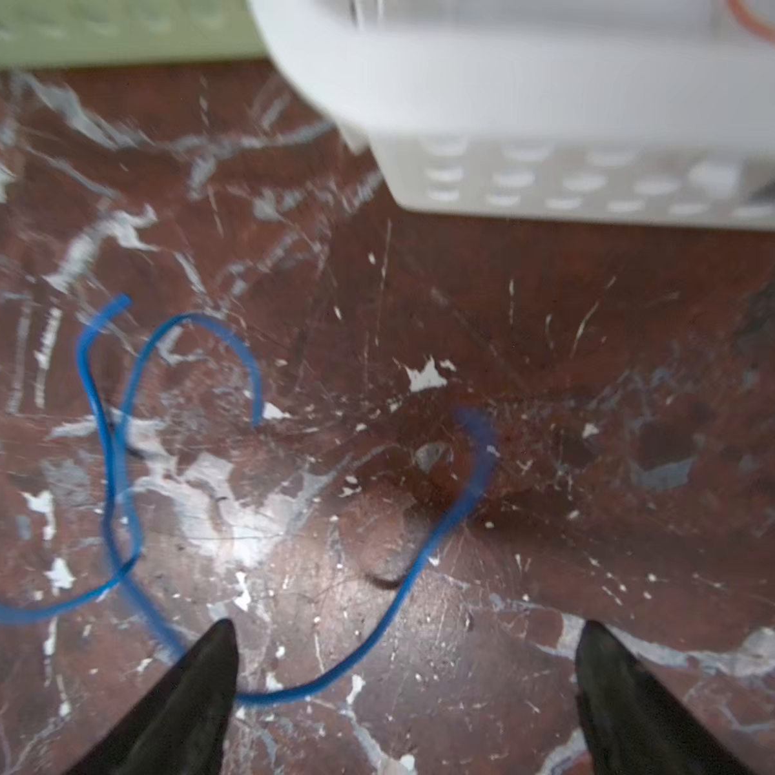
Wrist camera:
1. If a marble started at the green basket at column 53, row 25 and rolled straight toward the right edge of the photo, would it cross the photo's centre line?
yes
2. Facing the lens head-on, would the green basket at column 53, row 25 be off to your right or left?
right
